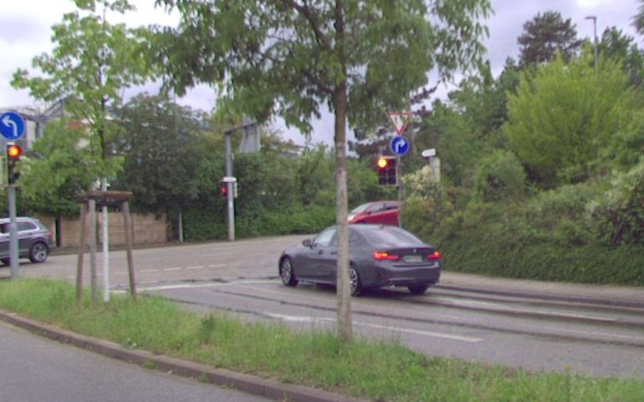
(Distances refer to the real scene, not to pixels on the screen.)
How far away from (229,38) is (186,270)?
18.3 metres

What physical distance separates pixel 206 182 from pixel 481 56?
134 feet

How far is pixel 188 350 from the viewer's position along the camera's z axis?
30.4ft

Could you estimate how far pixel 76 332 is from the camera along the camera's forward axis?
1139cm

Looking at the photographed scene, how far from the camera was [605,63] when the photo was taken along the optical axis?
25057 millimetres

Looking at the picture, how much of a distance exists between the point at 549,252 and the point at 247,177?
31.5 meters

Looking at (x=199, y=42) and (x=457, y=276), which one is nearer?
(x=199, y=42)

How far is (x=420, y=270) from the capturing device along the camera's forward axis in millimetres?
16481

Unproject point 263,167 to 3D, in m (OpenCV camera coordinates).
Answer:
(-3.33, -1.90, 49.82)

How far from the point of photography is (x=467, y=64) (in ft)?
25.9

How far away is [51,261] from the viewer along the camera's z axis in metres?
31.8

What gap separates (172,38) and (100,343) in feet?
13.5

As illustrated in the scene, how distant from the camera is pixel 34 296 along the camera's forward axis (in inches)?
568

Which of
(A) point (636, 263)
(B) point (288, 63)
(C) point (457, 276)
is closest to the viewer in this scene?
(B) point (288, 63)

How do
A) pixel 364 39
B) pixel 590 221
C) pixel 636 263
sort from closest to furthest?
pixel 364 39 → pixel 636 263 → pixel 590 221

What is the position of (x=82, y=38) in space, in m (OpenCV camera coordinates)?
(-3.31, -2.21, 12.10)

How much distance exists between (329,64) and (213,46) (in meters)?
1.34

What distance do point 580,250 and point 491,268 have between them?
2.55 meters

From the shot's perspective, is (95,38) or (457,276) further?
(457,276)

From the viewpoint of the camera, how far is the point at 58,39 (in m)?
12.6

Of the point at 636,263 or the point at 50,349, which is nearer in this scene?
the point at 50,349

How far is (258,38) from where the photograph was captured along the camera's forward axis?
7652 millimetres

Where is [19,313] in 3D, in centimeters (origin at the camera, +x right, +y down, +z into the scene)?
(-468, 173, 1354)
